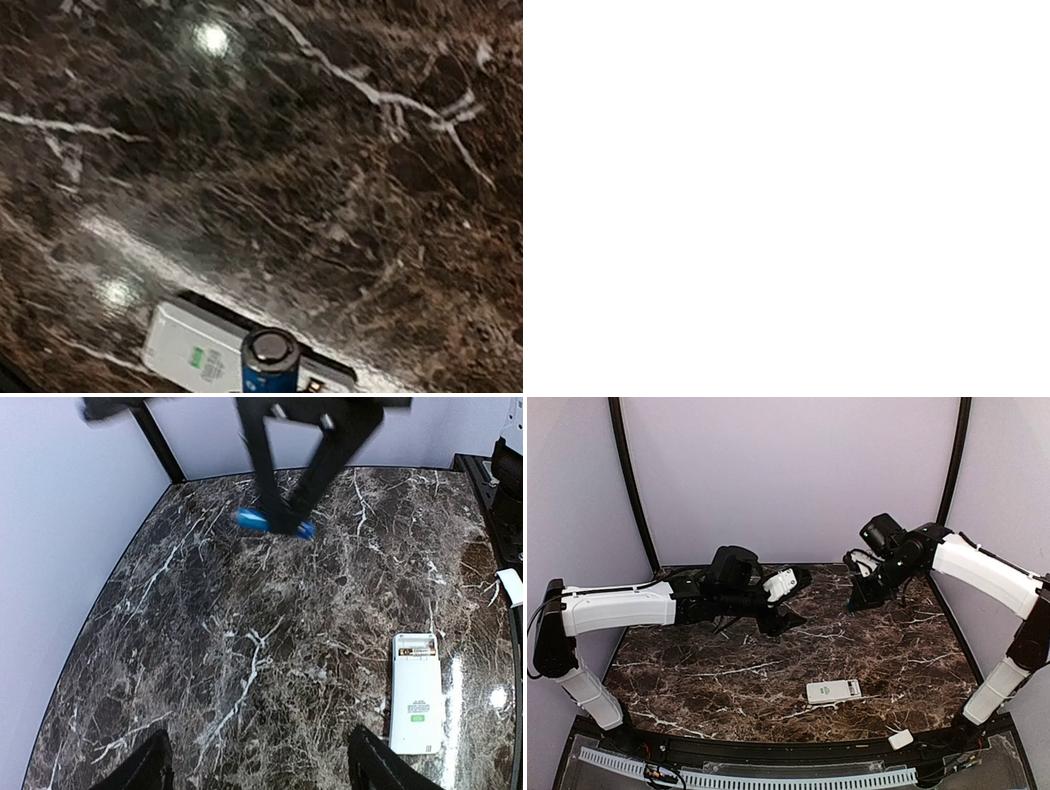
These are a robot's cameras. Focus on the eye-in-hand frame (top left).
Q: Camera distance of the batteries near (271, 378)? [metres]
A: The camera is 0.08 metres from the batteries near (271, 378).
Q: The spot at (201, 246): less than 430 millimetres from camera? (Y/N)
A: Y
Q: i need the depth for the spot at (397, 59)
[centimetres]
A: Maybe 27 centimetres.
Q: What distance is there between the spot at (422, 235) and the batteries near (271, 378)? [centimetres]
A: It's about 21 centimetres.
